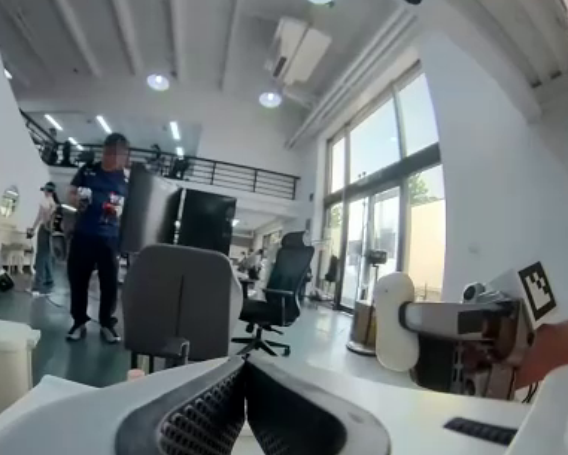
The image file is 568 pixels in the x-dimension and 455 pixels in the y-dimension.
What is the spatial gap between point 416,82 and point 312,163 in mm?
3291

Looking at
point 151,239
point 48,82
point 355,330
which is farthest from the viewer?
point 48,82

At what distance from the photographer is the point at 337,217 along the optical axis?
17.221 feet

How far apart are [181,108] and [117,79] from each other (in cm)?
228.6

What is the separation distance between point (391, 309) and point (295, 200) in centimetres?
651.1

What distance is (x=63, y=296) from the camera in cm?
198.7

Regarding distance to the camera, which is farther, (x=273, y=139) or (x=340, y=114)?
(x=273, y=139)

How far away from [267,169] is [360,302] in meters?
4.796

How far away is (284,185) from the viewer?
6712 mm

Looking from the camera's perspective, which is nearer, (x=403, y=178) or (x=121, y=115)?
(x=403, y=178)

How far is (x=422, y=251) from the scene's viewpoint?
3.046 meters

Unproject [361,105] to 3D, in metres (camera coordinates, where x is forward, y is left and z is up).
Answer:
(4.631, -1.740, 2.625)

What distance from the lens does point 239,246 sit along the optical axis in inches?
290.46

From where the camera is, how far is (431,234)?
2.937 metres

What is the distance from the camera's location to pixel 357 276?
14.000 ft

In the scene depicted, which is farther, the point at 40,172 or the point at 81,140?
the point at 81,140

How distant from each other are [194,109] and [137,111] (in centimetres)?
169.6

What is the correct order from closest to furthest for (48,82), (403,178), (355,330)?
1. (355,330)
2. (403,178)
3. (48,82)

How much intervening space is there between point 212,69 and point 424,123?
5.438 metres

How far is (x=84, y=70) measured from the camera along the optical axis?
4.238m

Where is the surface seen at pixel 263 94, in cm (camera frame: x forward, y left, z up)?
(518.8, 40.9, 329.2)

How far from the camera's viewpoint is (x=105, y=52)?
4.041 meters

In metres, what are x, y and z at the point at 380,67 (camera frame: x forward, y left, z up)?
(3.709, -1.889, 2.921)
